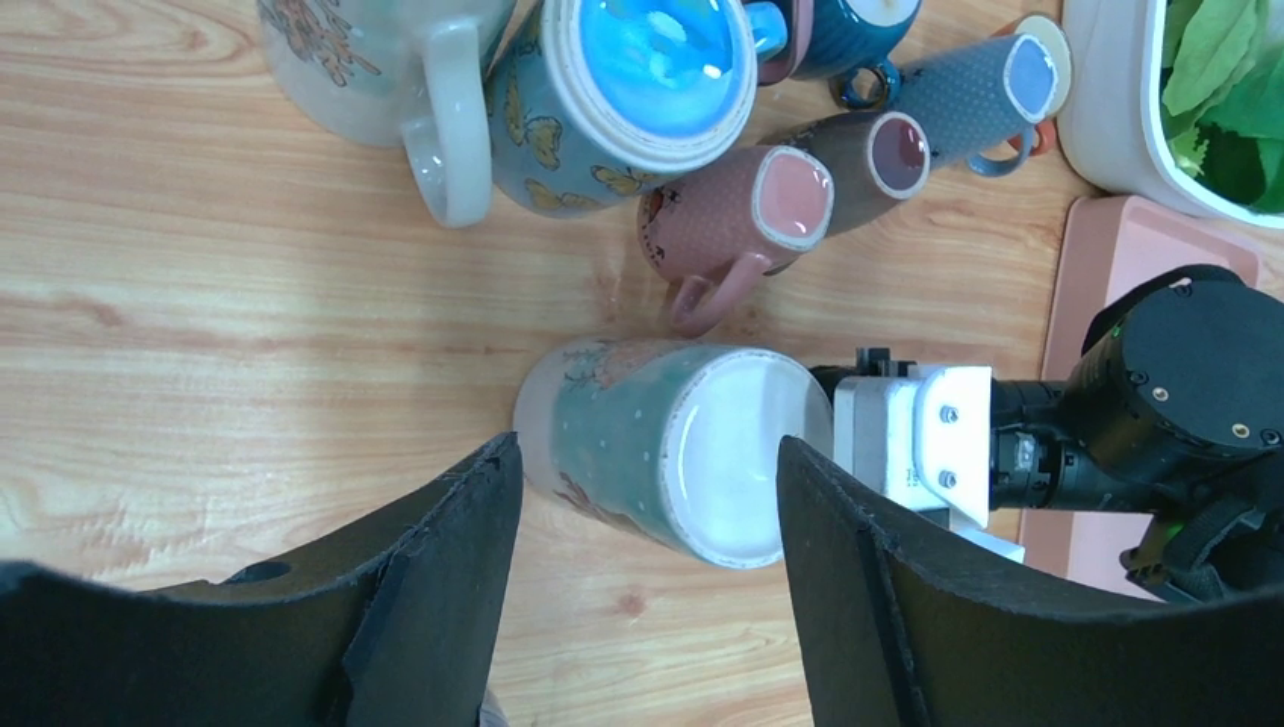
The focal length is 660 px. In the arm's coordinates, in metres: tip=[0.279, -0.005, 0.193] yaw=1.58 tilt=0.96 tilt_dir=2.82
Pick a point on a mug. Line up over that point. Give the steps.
Mug: at (653, 420)
Where the gripper would land: (487, 401)
Offset right in the image ~ 0.029 m
Offset up in the image ~ 0.000 m
Image right, in the arm's axes = (cos(yaw), sin(yaw)) = (cos(1.58), sin(1.58)) = (-0.009, 1.000)
Image up, in the arm's axes = (-sin(yaw), cos(yaw)) = (-1.000, -0.009)
Move = offset right * image right + offset up * image up = 0.029 * (-0.009, 1.000) + 0.000 * (-1.000, -0.009) = (0.000, 0.029) m
Goal = tip + move = (0.279, -0.005) + (0.000, 0.029) = (0.279, 0.024) m
Length of the move = sqrt(0.000**2 + 0.029**2) = 0.029 m
Lined up already (within 0.02 m)? 0.029 >= 0.02, so no
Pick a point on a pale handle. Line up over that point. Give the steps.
Pale handle: at (442, 129)
Where the gripper would land: (487, 401)
Offset right in the image ~ -0.034 m
Offset up in the image ~ 0.097 m
Image right, in the arm's axes = (cos(yaw), sin(yaw)) = (cos(1.58), sin(1.58)) = (-0.009, 1.000)
Image up, in the arm's axes = (-sin(yaw), cos(yaw)) = (-1.000, -0.009)
Move = offset right * image right + offset up * image up = -0.034 * (-0.009, 1.000) + 0.097 * (-1.000, -0.009) = (-0.097, -0.035) m
Goal = tip + move = (0.279, -0.005) + (-0.097, -0.035) = (0.182, -0.040) m
Length of the move = sqrt((-0.097)**2 + (-0.035)**2) = 0.103 m
Lined up already (within 0.02 m)? 0.103 >= 0.02, so no
